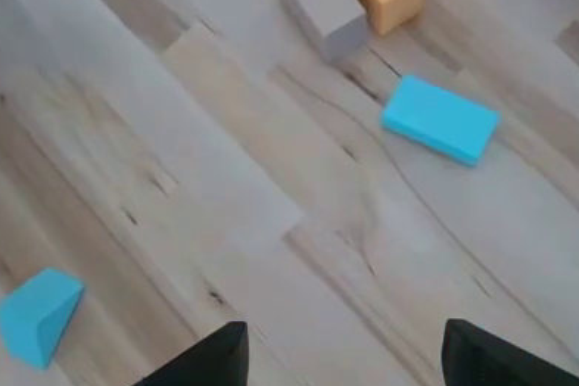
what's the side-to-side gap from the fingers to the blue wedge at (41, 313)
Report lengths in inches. Left by 6.4 inches.
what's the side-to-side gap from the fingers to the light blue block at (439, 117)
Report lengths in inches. Right by 2.7 inches.
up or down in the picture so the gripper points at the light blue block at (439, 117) Up.
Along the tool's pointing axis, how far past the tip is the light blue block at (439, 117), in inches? 7.4 inches.
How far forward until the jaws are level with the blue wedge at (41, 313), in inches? 6.1 inches.
